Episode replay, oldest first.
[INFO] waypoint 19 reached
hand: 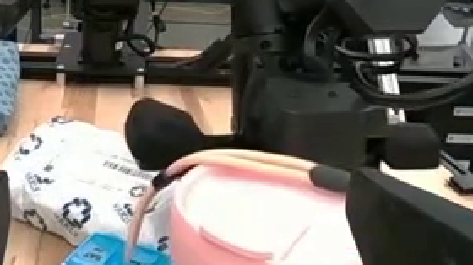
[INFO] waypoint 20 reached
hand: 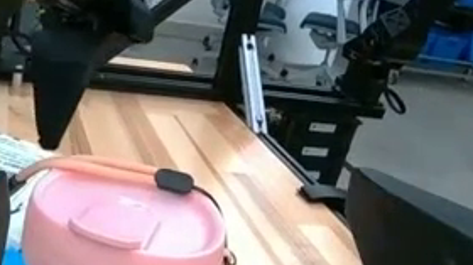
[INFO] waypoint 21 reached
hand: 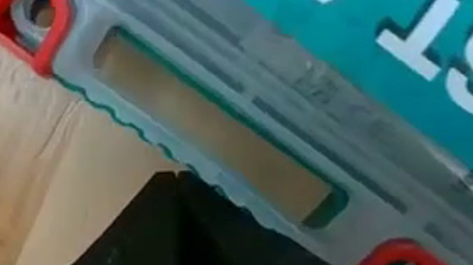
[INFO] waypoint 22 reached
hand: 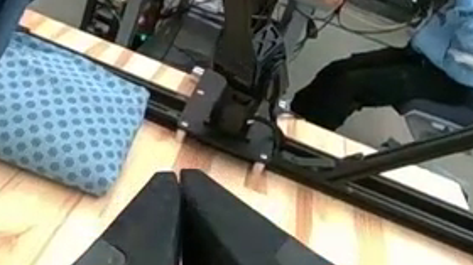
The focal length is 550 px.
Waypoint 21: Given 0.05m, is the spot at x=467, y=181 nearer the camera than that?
no
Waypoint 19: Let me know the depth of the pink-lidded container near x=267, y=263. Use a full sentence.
The image puts the pink-lidded container near x=267, y=263 at a depth of 0.212m.
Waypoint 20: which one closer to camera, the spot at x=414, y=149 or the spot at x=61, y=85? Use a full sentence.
Comparing how far the spot at x=414, y=149 and the spot at x=61, y=85 are from the camera, the nearer is the spot at x=61, y=85.
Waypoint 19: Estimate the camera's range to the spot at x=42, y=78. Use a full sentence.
From where the picture was taken, the spot at x=42, y=78 is about 0.728m away.
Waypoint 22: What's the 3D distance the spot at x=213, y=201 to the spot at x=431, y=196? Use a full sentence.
Taking depth into account, the spot at x=213, y=201 and the spot at x=431, y=196 are 0.761m apart.
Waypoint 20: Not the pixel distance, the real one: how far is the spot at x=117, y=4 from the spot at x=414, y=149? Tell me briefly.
Straight-line distance, the spot at x=117, y=4 to the spot at x=414, y=149: 3.695m.
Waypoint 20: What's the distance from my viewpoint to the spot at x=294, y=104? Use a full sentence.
Seen from the camera, the spot at x=294, y=104 lies at a depth of 0.894m.
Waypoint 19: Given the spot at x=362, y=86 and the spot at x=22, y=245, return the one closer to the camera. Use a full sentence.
Comparing how far the spot at x=362, y=86 and the spot at x=22, y=245 are from the camera, the nearer is the spot at x=362, y=86.
